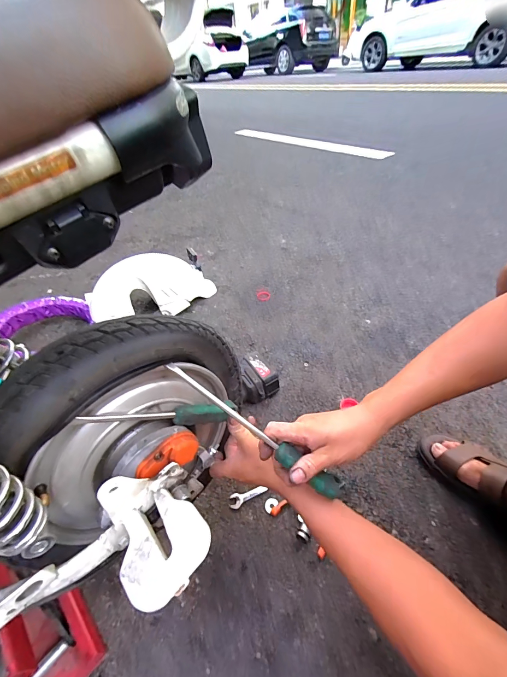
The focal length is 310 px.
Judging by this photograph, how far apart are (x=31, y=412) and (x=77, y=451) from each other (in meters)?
0.086

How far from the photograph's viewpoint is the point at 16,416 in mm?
272

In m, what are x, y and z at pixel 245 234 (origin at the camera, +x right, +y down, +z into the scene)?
(-0.037, -0.478, 1.421)

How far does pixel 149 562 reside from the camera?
0.290 meters

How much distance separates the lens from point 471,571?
512 mm

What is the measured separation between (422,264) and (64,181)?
1229mm

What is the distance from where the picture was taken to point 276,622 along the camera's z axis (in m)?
0.489

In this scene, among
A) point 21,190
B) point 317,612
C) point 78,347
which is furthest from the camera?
point 317,612

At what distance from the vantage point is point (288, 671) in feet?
1.474

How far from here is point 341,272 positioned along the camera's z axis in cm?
115.1

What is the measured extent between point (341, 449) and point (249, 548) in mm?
345

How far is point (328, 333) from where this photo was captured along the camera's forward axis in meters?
0.939

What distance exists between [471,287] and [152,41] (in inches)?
44.45

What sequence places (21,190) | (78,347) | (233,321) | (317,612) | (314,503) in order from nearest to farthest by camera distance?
(21,190), (78,347), (314,503), (317,612), (233,321)

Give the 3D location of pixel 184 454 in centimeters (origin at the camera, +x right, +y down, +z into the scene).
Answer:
(-8.2, 13.8, 36.8)

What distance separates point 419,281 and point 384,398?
2.823ft

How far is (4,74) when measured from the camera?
0.566ft

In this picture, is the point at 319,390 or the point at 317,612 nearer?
the point at 317,612

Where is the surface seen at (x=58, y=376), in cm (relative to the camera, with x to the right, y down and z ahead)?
(-18.1, 3.5, 28.6)

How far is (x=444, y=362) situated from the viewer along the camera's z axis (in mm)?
351

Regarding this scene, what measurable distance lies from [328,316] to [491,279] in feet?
1.869

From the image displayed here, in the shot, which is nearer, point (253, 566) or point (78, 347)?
point (78, 347)

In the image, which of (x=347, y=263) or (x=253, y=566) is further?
(x=347, y=263)
